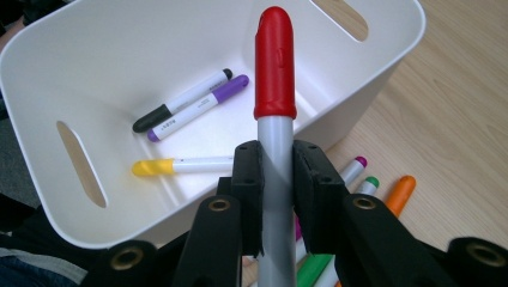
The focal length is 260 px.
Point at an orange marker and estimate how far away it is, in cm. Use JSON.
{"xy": [399, 194], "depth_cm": 25.2}
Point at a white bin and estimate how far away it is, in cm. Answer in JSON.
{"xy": [198, 36], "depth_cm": 27.7}
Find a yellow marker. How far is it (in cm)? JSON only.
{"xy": [180, 165], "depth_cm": 27.6}
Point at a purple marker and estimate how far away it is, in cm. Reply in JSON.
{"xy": [200, 108], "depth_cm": 29.8}
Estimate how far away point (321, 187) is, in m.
0.072
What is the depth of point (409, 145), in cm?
28.5
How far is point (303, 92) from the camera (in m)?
0.306
